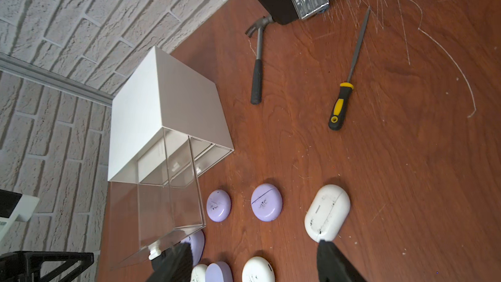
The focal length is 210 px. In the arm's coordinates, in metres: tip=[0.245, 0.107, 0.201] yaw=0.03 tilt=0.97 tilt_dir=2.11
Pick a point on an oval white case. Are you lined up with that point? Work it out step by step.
Oval white case: pixel (328, 211)
Going straight down, the gripper lands at: (352, 232)
Offset right in the picture ≈ -0.018 m
Offset up in the picture ≈ 0.021 m
Picture right, in the arm's axes = (cos(yaw), sin(yaw)) = (cos(0.03), sin(0.03)) = (1.000, 0.030)
Picture up, in the arm's axes = (-sin(yaw), cos(yaw)) = (-0.030, 1.000)
Move = offset right × picture right + offset up × picture up = -0.018 × (1.000, 0.030) + 0.021 × (-0.030, 1.000) = (-0.019, 0.020) m
Target = tip + move = (0.245, 0.107) + (-0.019, 0.020) = (0.226, 0.127) m
Length of the move = √((-0.019)² + 0.020²) = 0.028 m
Lined up (within 0.02 m)? 0.028 ≥ 0.02, so no
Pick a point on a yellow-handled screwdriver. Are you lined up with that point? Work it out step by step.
Yellow-handled screwdriver: pixel (340, 107)
Going straight down, the gripper lands at: (352, 232)
Offset right in the picture ≈ 0.008 m (as if seen from straight overhead; perspective puts the point's pixel left of the landing spot)
Offset up in the picture ≈ 0.142 m
Picture right, in the arm's axes = (cos(yaw), sin(yaw)) = (cos(0.03), sin(0.03)) = (1.000, 0.030)
Picture up, in the arm's axes = (-sin(yaw), cos(yaw)) = (-0.030, 1.000)
Move = offset right × picture right + offset up × picture up = 0.008 × (1.000, 0.030) + 0.142 × (-0.030, 1.000) = (0.004, 0.142) m
Target = tip + move = (0.245, 0.107) + (0.004, 0.142) = (0.249, 0.249) m
Length of the move = √(0.004² + 0.142²) = 0.142 m
Lined up (within 0.02 m)? 0.142 ≥ 0.02, so no
